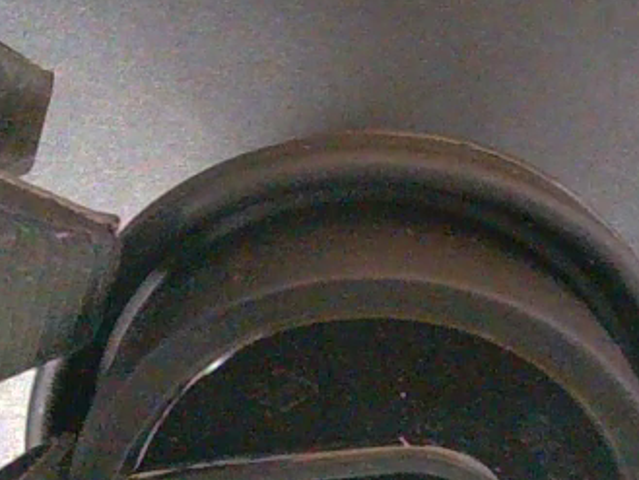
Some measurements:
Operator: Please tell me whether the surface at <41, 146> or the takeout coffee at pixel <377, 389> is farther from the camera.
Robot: The surface at <41, 146>.
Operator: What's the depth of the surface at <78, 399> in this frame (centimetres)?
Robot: 10.0 cm.
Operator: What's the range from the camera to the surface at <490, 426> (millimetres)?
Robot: 82 mm.
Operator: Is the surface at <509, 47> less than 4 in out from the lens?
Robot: Nope.
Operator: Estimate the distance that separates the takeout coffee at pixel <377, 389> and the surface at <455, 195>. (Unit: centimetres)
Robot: 2.4 cm.
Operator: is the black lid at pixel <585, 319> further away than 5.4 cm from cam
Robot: Yep.
